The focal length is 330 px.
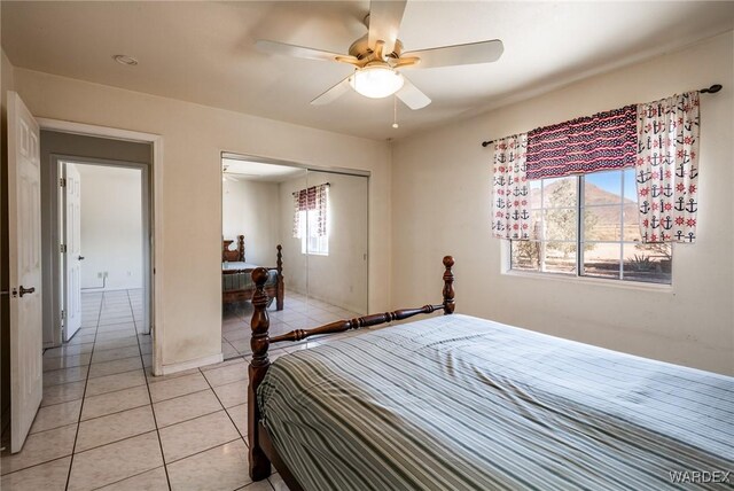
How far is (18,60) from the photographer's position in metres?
2.29

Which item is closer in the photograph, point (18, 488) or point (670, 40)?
point (18, 488)

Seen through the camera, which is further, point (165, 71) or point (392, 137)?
point (392, 137)

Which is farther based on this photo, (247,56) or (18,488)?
(247,56)

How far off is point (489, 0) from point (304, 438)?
7.40 feet

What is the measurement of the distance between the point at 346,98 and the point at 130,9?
5.30ft

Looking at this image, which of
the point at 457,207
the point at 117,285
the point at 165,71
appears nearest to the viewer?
the point at 165,71

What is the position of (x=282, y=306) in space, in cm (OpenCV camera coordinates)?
(-107, 78, 416)

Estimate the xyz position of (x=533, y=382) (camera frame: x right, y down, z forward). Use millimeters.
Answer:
(641, 527, 1257)

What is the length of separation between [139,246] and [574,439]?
8.60 metres

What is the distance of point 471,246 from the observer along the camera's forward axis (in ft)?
11.4

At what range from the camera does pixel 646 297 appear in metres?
2.32

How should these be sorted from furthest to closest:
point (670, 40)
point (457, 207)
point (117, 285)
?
point (117, 285)
point (457, 207)
point (670, 40)

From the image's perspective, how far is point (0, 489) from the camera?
1602 mm

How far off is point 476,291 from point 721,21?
2525mm

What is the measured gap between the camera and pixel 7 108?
1933 mm

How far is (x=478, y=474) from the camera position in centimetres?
78

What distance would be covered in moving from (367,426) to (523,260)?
268 cm

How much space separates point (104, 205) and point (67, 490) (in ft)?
23.1

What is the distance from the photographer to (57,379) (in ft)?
9.21

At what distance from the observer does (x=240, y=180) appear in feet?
11.8

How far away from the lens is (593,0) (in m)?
1.73

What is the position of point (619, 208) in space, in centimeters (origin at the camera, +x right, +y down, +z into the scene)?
(198, -29, 256)
